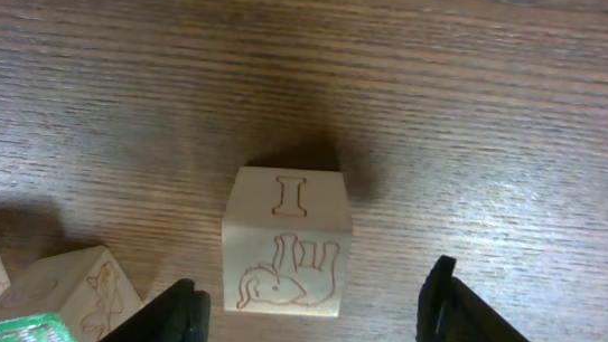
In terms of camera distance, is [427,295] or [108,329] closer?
[427,295]

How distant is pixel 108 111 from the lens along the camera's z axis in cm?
10.3

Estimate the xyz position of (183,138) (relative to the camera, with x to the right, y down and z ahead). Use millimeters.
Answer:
(-36, -10, 106)

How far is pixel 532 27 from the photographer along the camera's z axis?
0.093 metres

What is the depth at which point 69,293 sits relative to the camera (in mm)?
104

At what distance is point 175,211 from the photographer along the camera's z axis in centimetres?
11.8

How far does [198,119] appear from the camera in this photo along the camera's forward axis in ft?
0.340

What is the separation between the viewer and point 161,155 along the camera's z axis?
109mm

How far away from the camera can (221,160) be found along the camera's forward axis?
0.359ft

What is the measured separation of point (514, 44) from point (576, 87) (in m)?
0.023

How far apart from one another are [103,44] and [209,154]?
41 millimetres

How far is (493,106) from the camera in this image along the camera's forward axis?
4.03 inches

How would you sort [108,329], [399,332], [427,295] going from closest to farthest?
[427,295] → [108,329] → [399,332]

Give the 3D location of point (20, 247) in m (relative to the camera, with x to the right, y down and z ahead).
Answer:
(-0.099, 0.027, 0.124)

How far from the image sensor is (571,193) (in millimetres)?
115

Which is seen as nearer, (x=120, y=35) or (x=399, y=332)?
(x=120, y=35)

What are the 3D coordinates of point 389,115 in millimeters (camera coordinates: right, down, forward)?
(24, -16, 103)

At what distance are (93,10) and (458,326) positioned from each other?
11.3 cm

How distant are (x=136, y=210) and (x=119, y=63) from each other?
47 millimetres

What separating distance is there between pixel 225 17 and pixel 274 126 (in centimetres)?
3.2

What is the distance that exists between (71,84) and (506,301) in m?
0.161

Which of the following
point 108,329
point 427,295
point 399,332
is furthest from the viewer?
point 399,332
